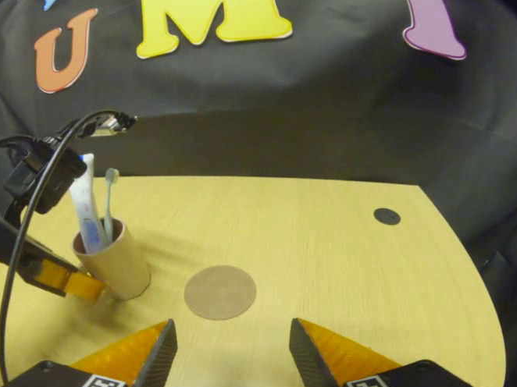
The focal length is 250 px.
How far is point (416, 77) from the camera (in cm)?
30.4
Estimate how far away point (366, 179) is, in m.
0.503
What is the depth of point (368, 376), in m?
0.074
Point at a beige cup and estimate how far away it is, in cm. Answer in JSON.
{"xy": [118, 264], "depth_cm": 27.4}
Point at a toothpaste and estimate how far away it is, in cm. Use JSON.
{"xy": [94, 237], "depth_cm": 25.7}
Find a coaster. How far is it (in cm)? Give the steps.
Position in the image: (222, 284)
Edges: (184, 292), (255, 292)
Size in the image = 255 − 184 = 71 px
Real size ≈ 9.5 cm
Distance from the camera = focal length × real size / size in the image = 250 × 9.5 / 71 = 33.5 cm
